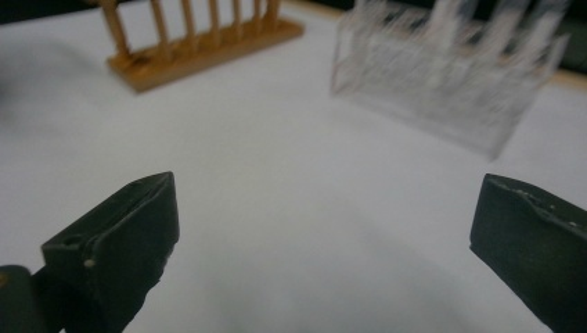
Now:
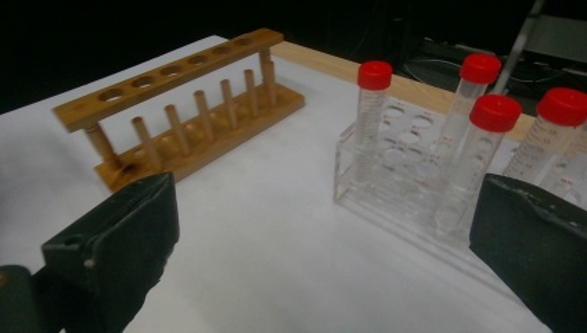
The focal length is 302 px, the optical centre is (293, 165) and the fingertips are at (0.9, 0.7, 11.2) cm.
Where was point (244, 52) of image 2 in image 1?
out of view
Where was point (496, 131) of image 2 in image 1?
out of view
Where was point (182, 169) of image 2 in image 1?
[189, 65]
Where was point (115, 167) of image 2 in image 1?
[127, 57]
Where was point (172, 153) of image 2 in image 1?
[182, 53]
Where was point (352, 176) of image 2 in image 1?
[351, 65]
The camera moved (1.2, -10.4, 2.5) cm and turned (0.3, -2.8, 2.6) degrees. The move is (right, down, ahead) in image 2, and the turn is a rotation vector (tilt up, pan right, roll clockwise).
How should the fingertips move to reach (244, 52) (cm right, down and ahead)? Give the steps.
Same point in image 1: out of view, so can't triangulate
Estimated depth ≈ 32.4 cm
Right of the camera ≈ -5.2 cm
Down from the camera ≈ -12.3 cm
Offset = (right, down, depth) − fingertips = (-5.2, -12.3, 32.4) − (0.9, 0.7, 11.2) = (-6.1, -13.0, 21.2) cm
If I closed now, would that point be between the fingertips? no
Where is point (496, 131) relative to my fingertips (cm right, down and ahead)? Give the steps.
Same point in image 1: out of view, so can't triangulate
Estimated depth ≈ 15.3 cm
Right of the camera = (x − centre x) × depth ÷ focal length = (496 − 293) × 15.3 ÷ 302 = 10.3 cm
Down from the camera = (y − centre y) × depth ÷ focal length = (131 − 165) × 15.3 ÷ 302 = -1.7 cm
Offset = (right, down, depth) − fingertips = (10.3, -1.7, 15.3) − (0.9, 0.7, 11.2) = (9.4, -2.4, 4.1) cm
If I closed now, would that point be between the fingertips? no
